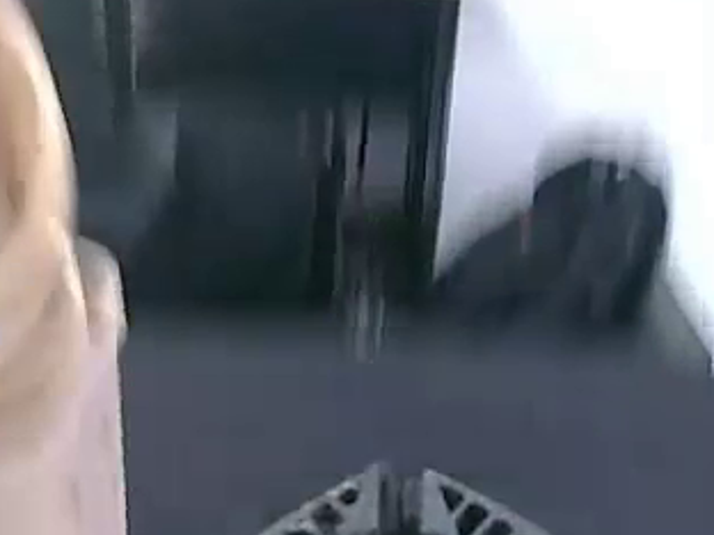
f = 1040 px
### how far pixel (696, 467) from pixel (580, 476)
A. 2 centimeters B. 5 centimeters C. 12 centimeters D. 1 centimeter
B.

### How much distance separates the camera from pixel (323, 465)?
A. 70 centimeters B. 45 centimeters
B.

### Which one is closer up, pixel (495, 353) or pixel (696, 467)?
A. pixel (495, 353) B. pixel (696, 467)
B.

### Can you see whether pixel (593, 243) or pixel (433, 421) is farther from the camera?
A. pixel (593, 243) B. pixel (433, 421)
A.

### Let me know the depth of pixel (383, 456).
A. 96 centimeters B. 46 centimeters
B.

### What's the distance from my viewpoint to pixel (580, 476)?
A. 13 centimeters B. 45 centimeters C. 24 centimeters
B.

